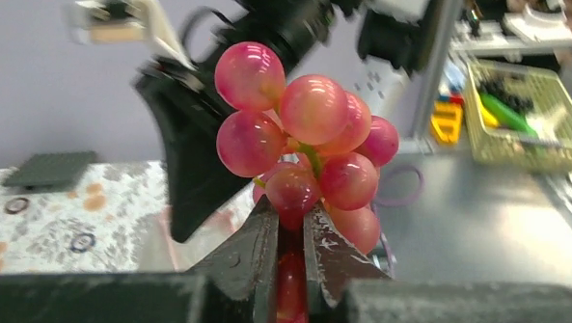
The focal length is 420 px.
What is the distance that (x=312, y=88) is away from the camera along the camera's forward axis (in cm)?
10.2

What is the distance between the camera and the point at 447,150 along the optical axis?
868 mm

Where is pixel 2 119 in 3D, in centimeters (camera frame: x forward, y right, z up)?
(80.9, -54.9, 8.2)

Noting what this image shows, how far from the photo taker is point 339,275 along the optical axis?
0.259ft

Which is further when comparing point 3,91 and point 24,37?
point 3,91

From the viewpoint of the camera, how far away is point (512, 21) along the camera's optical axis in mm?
1204

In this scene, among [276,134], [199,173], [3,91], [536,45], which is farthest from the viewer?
[536,45]

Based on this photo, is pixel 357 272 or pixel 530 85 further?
pixel 530 85

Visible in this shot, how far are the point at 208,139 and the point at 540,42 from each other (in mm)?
1222

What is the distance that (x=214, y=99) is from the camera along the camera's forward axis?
10.49 inches

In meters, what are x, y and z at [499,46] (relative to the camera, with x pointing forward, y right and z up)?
(1.157, 0.610, 0.328)

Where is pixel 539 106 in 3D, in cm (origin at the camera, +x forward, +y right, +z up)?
(93.7, 58.9, 12.7)

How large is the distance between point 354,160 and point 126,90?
30.16 inches

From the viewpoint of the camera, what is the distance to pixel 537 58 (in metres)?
1.219

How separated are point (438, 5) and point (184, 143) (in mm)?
378

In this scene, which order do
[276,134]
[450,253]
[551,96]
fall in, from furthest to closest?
[551,96] > [450,253] > [276,134]

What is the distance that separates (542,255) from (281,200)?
703 millimetres

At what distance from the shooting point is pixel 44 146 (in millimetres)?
862

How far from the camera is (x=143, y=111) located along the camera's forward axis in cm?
83.2

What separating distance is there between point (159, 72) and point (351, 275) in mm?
219

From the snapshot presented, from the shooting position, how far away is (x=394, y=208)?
746 millimetres

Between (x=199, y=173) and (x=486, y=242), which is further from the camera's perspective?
(x=486, y=242)

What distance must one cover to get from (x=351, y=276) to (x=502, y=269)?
26.42 inches
